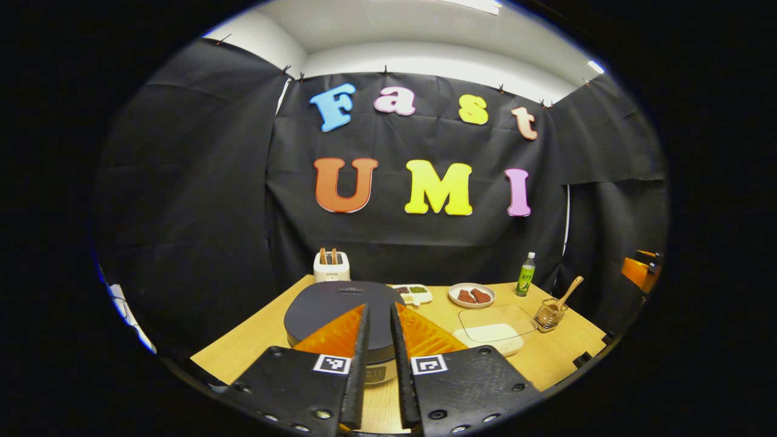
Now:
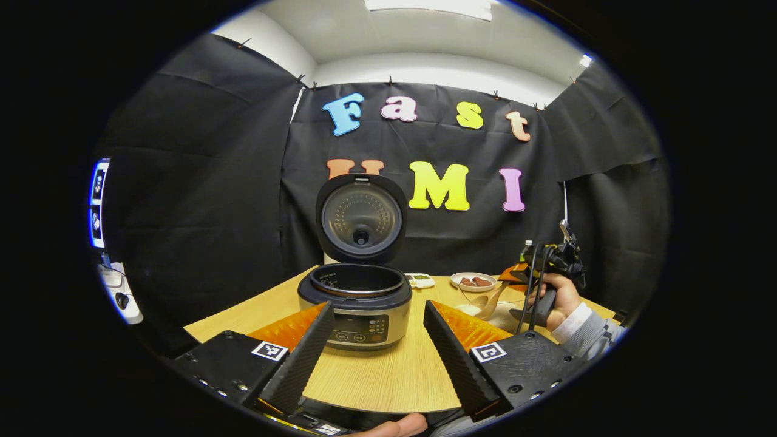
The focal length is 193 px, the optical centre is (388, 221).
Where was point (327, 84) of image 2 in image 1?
[315, 75]
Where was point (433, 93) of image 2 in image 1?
[433, 84]
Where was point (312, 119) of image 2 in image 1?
[298, 113]
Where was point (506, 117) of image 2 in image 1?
[512, 113]
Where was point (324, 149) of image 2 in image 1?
[311, 147]
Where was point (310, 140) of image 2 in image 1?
[296, 137]
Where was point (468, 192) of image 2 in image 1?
[471, 195]
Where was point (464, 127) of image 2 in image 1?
[467, 122]
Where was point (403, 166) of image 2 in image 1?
[399, 165]
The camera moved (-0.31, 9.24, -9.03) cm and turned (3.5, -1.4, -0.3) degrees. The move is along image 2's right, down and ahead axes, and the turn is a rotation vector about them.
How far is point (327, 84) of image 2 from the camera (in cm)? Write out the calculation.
In image 1: (315, 75)
Lens distortion: too large to triangulate
Depth ≈ 99.8 cm
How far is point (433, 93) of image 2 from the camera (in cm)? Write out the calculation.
In image 1: (433, 84)
Lens distortion: too large to triangulate
Depth ≈ 99.0 cm
